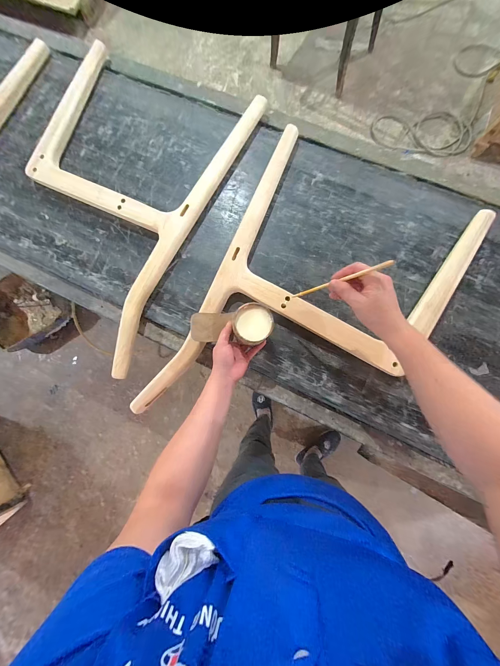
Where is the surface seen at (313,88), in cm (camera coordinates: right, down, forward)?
(37.8, -146.7, 147.3)

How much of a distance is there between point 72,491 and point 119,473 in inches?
9.13

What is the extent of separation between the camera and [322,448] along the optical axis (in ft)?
3.84

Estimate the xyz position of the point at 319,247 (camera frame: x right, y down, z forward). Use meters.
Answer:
(0.168, -0.208, 0.594)

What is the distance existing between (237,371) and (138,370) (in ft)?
3.32

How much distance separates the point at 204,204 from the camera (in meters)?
0.62

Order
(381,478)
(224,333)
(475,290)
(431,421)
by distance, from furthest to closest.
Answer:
(381,478) → (475,290) → (224,333) → (431,421)

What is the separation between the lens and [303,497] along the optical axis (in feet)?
1.27

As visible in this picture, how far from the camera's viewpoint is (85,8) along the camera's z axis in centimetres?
151.3

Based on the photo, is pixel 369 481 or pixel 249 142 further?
pixel 369 481

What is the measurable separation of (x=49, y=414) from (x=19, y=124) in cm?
125.6

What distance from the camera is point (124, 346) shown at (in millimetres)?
567

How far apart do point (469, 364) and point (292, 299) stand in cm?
41.7

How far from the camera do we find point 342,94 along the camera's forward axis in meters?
1.35

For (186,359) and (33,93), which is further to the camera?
(33,93)

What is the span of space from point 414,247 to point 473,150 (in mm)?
1213

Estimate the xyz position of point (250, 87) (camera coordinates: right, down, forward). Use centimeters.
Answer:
(0.1, -145.1, 145.2)

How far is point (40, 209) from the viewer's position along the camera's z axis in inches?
26.34

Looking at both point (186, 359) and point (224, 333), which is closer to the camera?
point (224, 333)

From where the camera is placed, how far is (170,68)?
1440mm

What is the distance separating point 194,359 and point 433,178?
721mm

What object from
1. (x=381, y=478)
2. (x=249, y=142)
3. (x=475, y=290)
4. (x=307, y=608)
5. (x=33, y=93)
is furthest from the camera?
(x=381, y=478)

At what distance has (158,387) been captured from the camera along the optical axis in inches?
22.27
